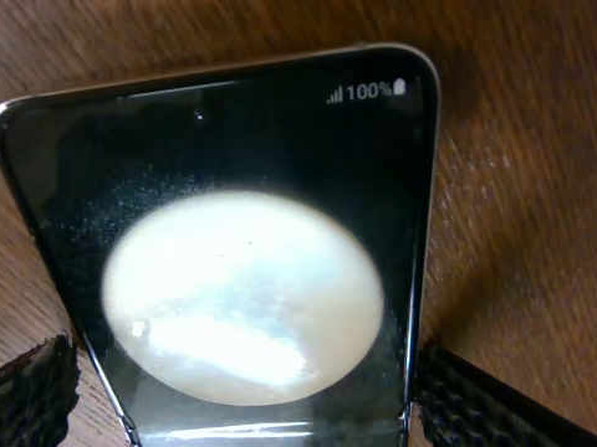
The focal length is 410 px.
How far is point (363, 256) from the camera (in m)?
0.07
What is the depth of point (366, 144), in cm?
6.4
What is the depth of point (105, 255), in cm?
7.6
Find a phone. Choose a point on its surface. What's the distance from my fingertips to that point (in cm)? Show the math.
Where the fingertips would meet: pixel (250, 367), depth ≈ 9.5 cm
Phone: pixel (226, 184), depth ≈ 6.7 cm
Ahead = object depth - fingertip depth = 6.7 - 9.5 = -2.8 cm
Right of the fingertips ≈ -0.4 cm
Down from the fingertips ≈ -4.0 cm
Straight-line distance = sqrt(ahead^2 + right^2 + down^2) = sqrt((-2.8)^2 + (-0.4)^2 + (-4.0)^2) = 4.9 cm
